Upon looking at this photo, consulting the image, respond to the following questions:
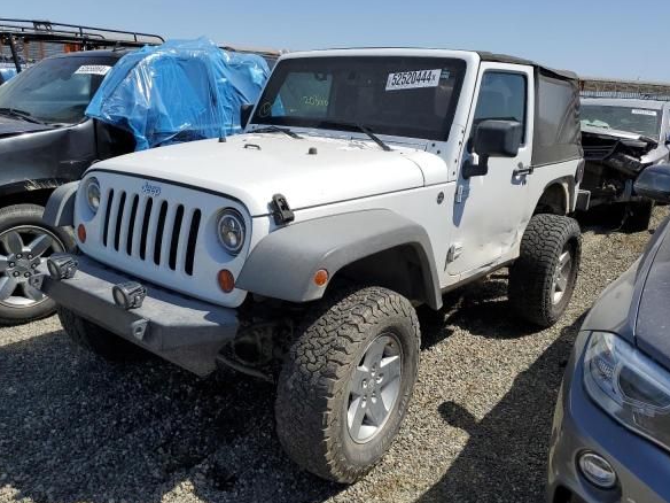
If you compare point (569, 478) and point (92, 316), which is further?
point (92, 316)

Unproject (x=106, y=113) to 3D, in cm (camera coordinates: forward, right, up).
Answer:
(456, -182, 110)

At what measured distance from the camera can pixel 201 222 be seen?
2.46m

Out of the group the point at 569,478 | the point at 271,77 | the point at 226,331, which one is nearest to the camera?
the point at 569,478

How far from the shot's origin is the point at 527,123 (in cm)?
398

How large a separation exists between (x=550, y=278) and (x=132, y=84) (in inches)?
141

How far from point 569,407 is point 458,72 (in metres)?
2.16

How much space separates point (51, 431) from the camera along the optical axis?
2.91 metres

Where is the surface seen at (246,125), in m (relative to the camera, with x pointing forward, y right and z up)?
(4.15, -0.64, 0.90)

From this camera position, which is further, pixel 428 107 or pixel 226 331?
pixel 428 107

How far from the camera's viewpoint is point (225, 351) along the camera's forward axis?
8.79ft

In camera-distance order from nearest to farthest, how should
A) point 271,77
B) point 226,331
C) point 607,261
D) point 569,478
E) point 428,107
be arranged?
point 569,478 < point 226,331 < point 428,107 < point 271,77 < point 607,261

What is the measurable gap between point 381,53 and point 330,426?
237 centimetres

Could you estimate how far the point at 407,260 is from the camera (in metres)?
3.00

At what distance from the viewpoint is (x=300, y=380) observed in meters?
2.32

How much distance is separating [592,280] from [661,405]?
423 centimetres

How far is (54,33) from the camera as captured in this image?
6764 millimetres

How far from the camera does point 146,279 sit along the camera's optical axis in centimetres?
267

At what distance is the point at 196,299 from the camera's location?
249cm

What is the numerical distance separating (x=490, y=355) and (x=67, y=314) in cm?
269

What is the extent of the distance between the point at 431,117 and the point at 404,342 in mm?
1360

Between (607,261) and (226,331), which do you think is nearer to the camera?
(226,331)

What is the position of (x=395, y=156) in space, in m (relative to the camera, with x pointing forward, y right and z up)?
(3.07, 0.32, 0.50)
